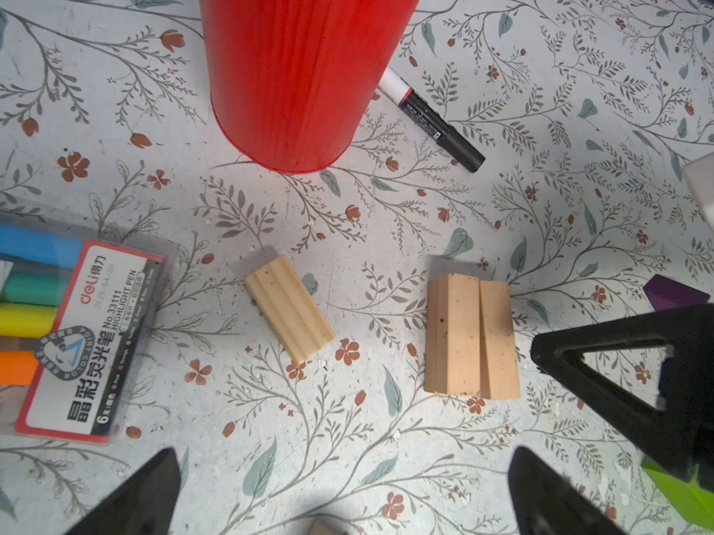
The green block seen at (700, 506): does the gripper go up or down in its camera picture to point straight at it?
It's down.

How big is the gap between the gripper tips and the grooved block seen at (285, 303)?
Around 12.2 cm, I'd say.

Quick one: lateral offset from the jaws to the purple block seen at (667, 294)?
I'd say 30.5 cm right.

How far does the hand need to go straight ahead to be even with the highlighter box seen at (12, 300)?
8.3 cm along the approach axis.

